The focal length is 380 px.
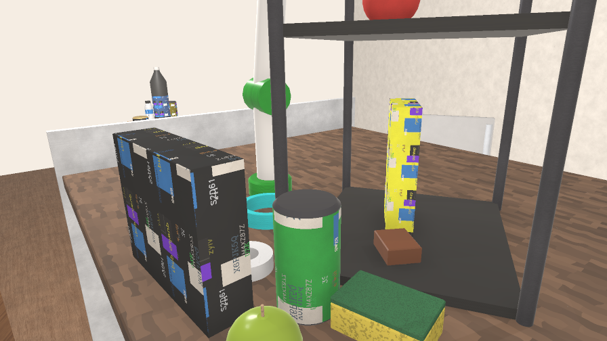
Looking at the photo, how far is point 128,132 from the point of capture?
1.529 ft

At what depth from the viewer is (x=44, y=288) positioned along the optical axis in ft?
6.55

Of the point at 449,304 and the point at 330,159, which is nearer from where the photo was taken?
the point at 449,304

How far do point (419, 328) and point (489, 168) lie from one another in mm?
634

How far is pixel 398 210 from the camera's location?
516 millimetres

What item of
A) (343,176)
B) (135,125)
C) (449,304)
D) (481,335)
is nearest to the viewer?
(481,335)

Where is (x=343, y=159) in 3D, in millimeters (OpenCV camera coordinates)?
(74, -20, 703)

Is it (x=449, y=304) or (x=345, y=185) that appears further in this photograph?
(x=345, y=185)

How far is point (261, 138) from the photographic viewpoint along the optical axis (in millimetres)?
673

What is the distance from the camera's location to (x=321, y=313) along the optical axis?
372 mm

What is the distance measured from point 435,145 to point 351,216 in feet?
1.88

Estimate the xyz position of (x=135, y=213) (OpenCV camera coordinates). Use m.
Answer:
(-0.202, 0.052, 0.461)

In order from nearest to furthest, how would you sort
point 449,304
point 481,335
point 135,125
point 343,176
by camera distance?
point 481,335 → point 449,304 → point 343,176 → point 135,125

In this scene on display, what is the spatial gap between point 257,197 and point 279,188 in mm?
232

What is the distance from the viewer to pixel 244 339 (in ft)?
0.95

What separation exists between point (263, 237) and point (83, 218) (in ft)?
1.03

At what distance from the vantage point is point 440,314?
0.34 meters

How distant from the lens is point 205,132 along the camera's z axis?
1030mm

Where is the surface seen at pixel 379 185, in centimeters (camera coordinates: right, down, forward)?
(15.1, 2.9, 76.3)

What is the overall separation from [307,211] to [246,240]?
7.1 centimetres

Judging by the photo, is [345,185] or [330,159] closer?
[345,185]

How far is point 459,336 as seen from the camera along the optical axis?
1.182ft

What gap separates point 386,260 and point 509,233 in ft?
0.74
